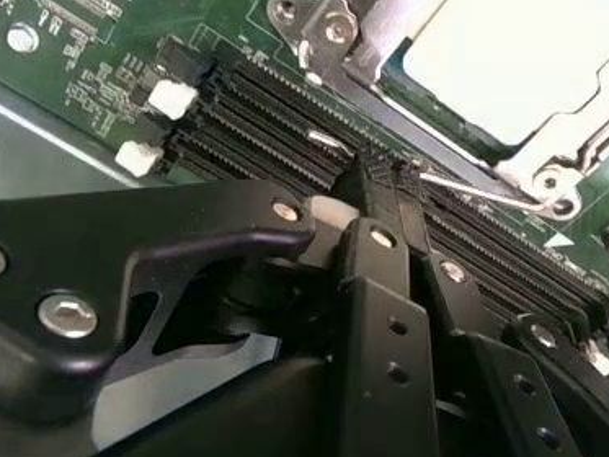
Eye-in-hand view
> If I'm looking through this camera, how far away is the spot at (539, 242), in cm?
About 18.9 centimetres.
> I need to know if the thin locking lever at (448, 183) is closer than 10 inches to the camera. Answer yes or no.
Yes.
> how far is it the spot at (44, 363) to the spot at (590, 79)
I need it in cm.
About 13.7 centimetres.
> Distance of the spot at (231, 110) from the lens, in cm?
About 17.2 centimetres.
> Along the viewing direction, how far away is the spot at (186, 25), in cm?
About 16.3 centimetres.
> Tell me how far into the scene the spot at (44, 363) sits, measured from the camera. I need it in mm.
About 65 millimetres.
